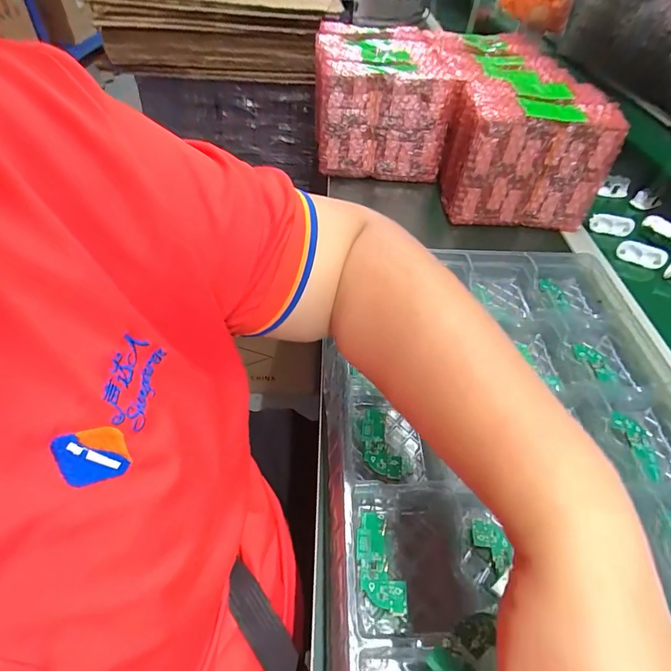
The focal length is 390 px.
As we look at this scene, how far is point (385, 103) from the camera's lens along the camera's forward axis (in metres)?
0.586

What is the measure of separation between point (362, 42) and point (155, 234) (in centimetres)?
66.3

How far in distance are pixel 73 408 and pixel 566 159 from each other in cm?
61.4

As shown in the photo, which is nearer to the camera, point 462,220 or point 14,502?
point 14,502

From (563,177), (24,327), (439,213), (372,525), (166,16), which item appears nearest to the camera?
(24,327)

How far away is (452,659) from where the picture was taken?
0.693 ft

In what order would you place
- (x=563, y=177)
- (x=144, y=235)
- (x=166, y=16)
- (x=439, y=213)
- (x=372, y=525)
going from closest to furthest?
1. (x=144, y=235)
2. (x=372, y=525)
3. (x=563, y=177)
4. (x=439, y=213)
5. (x=166, y=16)

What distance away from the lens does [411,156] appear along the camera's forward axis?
2.089 feet

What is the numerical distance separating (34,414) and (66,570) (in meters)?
0.063

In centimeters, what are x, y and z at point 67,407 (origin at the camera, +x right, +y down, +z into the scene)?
(-10.6, 2.9, 15.6)

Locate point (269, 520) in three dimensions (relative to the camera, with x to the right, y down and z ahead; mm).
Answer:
(-56, 159, 338)

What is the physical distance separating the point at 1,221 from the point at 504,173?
56.5 centimetres

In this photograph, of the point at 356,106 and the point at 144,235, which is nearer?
the point at 144,235

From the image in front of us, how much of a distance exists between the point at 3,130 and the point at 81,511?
148 mm

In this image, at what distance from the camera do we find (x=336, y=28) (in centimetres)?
73.5

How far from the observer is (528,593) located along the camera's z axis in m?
0.159

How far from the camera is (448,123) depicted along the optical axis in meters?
0.593

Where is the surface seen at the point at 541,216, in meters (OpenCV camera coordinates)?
(0.303, -0.175, 0.578)

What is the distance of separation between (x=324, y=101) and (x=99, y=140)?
54.7 centimetres

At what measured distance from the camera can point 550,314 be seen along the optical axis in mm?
416

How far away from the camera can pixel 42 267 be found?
0.489 feet

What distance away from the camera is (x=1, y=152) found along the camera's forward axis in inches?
5.60

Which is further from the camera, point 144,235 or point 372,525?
point 372,525
